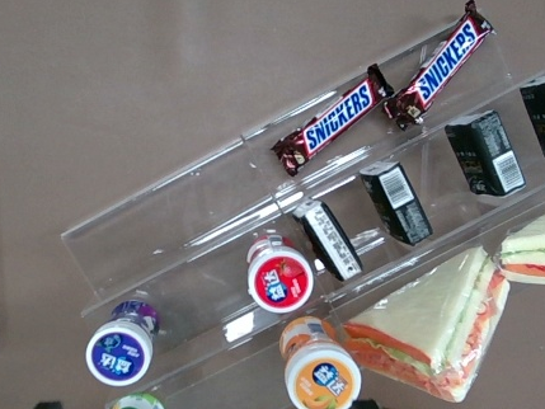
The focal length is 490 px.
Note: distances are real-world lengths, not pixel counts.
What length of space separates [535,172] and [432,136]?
0.362ft

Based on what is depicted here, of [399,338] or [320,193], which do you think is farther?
[320,193]

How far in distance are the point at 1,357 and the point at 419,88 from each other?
1.872ft

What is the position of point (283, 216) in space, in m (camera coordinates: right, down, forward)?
(0.011, 0.013, 0.489)

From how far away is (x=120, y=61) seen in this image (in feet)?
1.768

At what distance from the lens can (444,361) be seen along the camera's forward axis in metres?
0.341

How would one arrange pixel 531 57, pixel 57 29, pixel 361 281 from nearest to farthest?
pixel 361 281
pixel 57 29
pixel 531 57

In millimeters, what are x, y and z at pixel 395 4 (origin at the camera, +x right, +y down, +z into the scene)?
(133, -217, 554)

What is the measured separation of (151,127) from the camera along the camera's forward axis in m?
0.549

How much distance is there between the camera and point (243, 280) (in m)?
0.573

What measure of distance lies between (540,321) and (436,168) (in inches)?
9.53

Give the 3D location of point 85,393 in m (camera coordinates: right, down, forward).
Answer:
(-0.231, 0.233, 0.576)

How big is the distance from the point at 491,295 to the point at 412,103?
217 millimetres

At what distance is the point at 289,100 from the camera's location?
556 millimetres

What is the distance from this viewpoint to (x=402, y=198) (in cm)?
43.4

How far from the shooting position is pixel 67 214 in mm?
553

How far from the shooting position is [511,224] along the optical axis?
449 millimetres

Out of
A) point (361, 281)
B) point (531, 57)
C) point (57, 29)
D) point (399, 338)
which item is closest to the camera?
point (399, 338)

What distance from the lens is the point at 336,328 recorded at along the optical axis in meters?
0.428

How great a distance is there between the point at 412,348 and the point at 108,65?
1.391ft

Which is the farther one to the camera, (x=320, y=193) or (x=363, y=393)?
(x=363, y=393)

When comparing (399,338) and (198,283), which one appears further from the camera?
(198,283)

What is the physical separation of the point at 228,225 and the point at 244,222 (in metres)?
0.019
